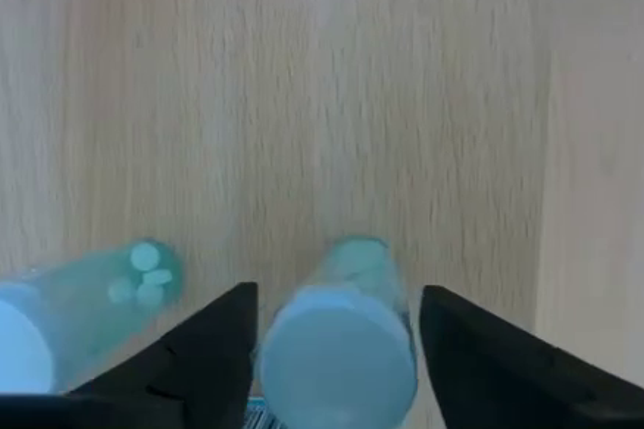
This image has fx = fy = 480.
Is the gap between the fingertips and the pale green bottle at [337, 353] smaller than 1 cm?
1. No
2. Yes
1

